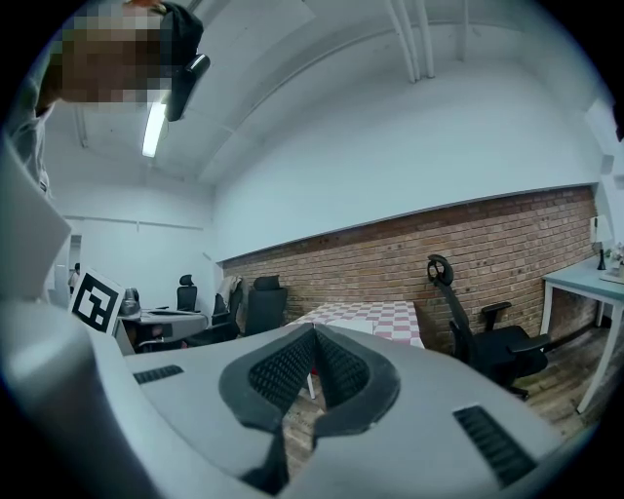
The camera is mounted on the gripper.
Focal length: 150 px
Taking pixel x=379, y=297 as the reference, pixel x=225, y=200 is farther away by fifty-two inches.
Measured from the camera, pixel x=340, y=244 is fifty-four inches away.
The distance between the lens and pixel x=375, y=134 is forty-two inches.
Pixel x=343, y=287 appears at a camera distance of fifty-three inches.
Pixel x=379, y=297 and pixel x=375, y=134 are fifty-seven inches apart.
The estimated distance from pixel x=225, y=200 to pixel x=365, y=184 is one hundred inches.
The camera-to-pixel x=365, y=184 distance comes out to forty-four inches.
